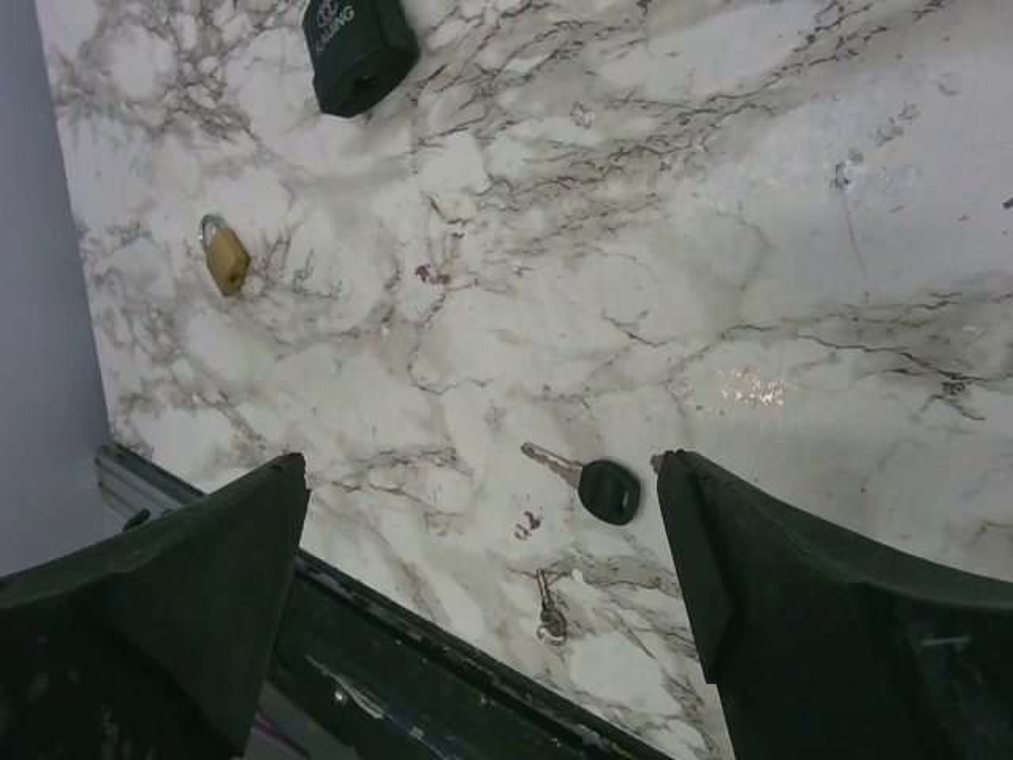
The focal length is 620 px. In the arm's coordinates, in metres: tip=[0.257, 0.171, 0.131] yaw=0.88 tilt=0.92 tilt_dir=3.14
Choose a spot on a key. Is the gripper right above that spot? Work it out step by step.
Key: pixel (607, 486)
Spot straight below the gripper: (694, 384)
Error right in the image: about -0.035 m
Error up in the image: about -0.049 m
Image right, in the arm's axes = (cos(yaw), sin(yaw)) = (cos(0.88), sin(0.88)) = (0.637, 0.771)
Image up, in the arm's axes = (-sin(yaw), cos(yaw)) = (-0.771, 0.637)
Move = error right * image right + error up * image up = -0.035 * (0.637, 0.771) + (-0.049) * (-0.771, 0.637) = (0.015, -0.058) m
New position = tip + move = (0.257, 0.171) + (0.015, -0.058) = (0.272, 0.113) m
Distance to move = sqrt(0.015^2 + (-0.058)^2) = 0.060 m
Lined up (within 0.02 m)? 0.060 >= 0.02, so no
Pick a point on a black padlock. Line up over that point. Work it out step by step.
Black padlock: pixel (364, 46)
Spot straight below the gripper: (694, 384)
Error right in the image: about -0.144 m
Error up in the image: about 0.142 m
Image right, in the arm's axes = (cos(yaw), sin(yaw)) = (cos(0.88), sin(0.88)) = (0.637, 0.771)
Image up, in the arm's axes = (-sin(yaw), cos(yaw)) = (-0.771, 0.637)
Move = error right * image right + error up * image up = -0.144 * (0.637, 0.771) + 0.142 * (-0.771, 0.637) = (-0.201, -0.021) m
New position = tip + move = (0.257, 0.171) + (-0.201, -0.021) = (0.056, 0.150) m
Distance to move = sqrt((-0.201)^2 + (-0.021)^2) = 0.202 m
Lined up to begin with (within 0.02 m)? 0.202 >= 0.02, so no
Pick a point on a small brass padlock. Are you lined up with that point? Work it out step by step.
Small brass padlock: pixel (227, 257)
Spot straight below the gripper: (694, 384)
Error right in the image: about -0.327 m
Error up in the image: about 0.052 m
Image right, in the arm's axes = (cos(yaw), sin(yaw)) = (cos(0.88), sin(0.88)) = (0.637, 0.771)
Image up, in the arm's axes = (-sin(yaw), cos(yaw)) = (-0.771, 0.637)
Move = error right * image right + error up * image up = -0.327 * (0.637, 0.771) + 0.052 * (-0.771, 0.637) = (-0.248, -0.219) m
New position = tip + move = (0.257, 0.171) + (-0.248, -0.219) = (0.009, -0.048) m
Distance to move = sqrt((-0.248)^2 + (-0.219)^2) = 0.331 m
Lined up (within 0.02 m)? 0.331 >= 0.02, so no
